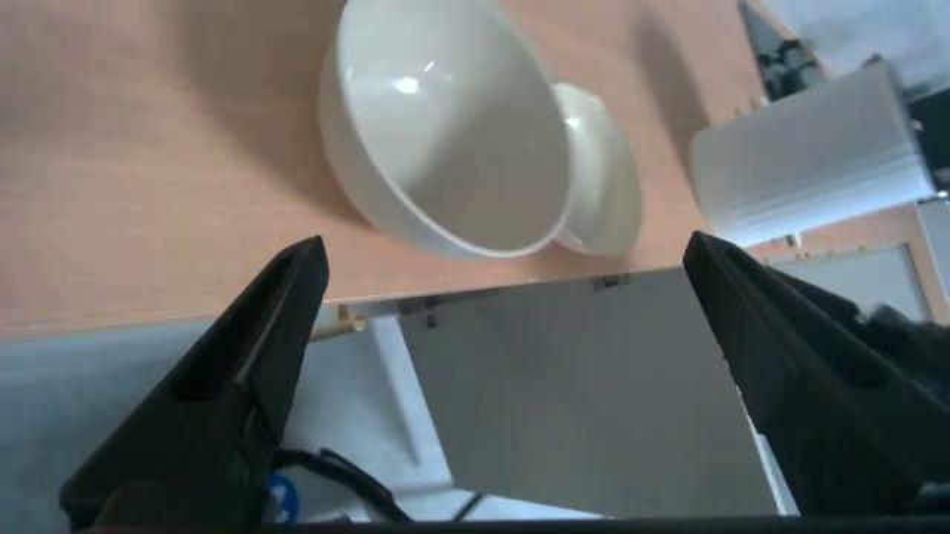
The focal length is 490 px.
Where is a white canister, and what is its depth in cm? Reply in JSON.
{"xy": [809, 156], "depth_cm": 48.1}
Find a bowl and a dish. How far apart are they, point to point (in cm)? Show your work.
Bowl: pixel (444, 141), depth: about 27.6 cm
Dish: pixel (603, 169), depth: about 41.3 cm
Difference across the image: about 12.8 cm
Depth difference = 41.3 - 27.6 = 13.7 cm
Total distance = sqrt(difference across the image^2 + depth difference^2) = sqrt(12.8^2 + 13.7^2) = 18.7 cm
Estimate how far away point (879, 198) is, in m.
0.48
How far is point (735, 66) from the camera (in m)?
0.78
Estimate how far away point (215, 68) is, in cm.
20.2
